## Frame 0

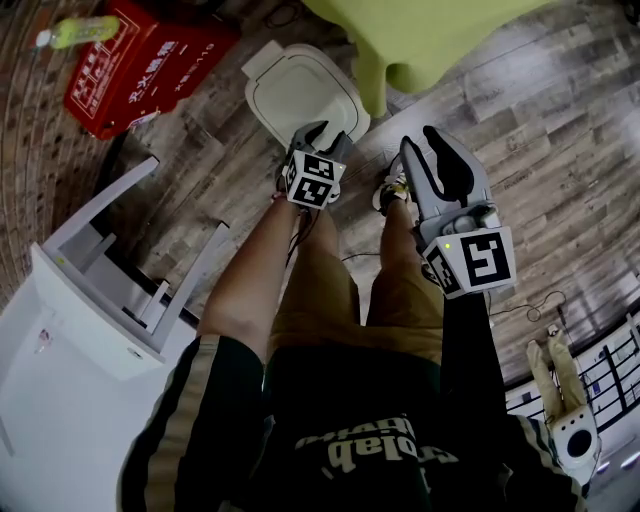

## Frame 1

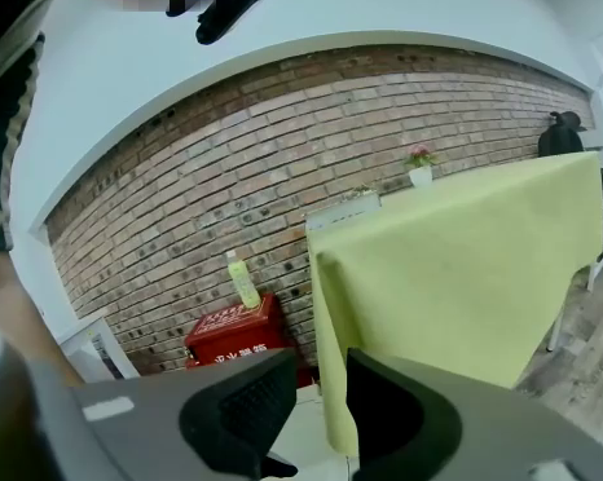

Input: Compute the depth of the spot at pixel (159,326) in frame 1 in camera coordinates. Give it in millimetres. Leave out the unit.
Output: 842
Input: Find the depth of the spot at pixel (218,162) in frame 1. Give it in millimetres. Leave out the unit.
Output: 753
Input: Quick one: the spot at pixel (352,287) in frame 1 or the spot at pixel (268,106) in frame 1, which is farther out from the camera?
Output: spot at pixel (268,106) in frame 1
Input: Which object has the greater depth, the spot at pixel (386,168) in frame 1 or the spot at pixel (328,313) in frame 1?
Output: spot at pixel (386,168) in frame 1
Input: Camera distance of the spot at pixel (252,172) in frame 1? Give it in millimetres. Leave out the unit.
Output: 756
